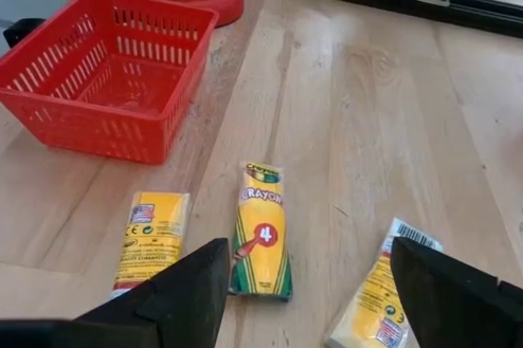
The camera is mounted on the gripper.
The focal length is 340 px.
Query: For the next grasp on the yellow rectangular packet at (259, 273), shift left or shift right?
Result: left
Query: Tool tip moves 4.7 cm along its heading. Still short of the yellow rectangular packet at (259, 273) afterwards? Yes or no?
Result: yes
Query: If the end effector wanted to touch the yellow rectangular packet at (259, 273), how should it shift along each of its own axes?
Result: 2.0 cm to the left, 5.3 cm down, 6.8 cm forward
